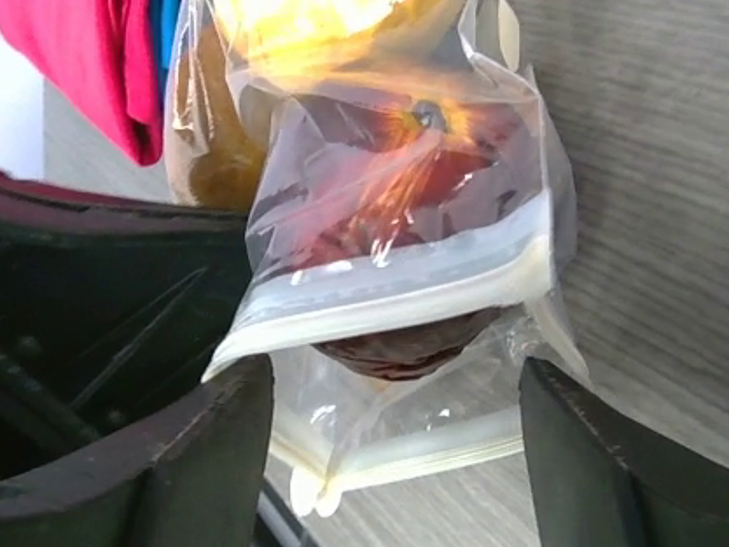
What distance separates the point at x=44, y=165 from the camera? Measure in m.
about 0.568 meters

I'd like to know the distance between the point at x=668, y=402 and the point at x=605, y=350. Measure in m.
about 0.018 meters

the point at x=111, y=236 vs the point at x=53, y=502, which is further away
the point at x=111, y=236

the camera and the point at x=714, y=413 more than 0.086 meters apart? Answer yes or no.
yes

Estimate depth: the point at x=605, y=350. Measure in m.
about 0.151 meters

How far off is the point at x=668, y=402 from whoever took this picture? Measure in m.
about 0.140 meters

How far do you reckon the point at x=714, y=413 is from the point at x=200, y=290? Measure in m.
about 0.124 meters

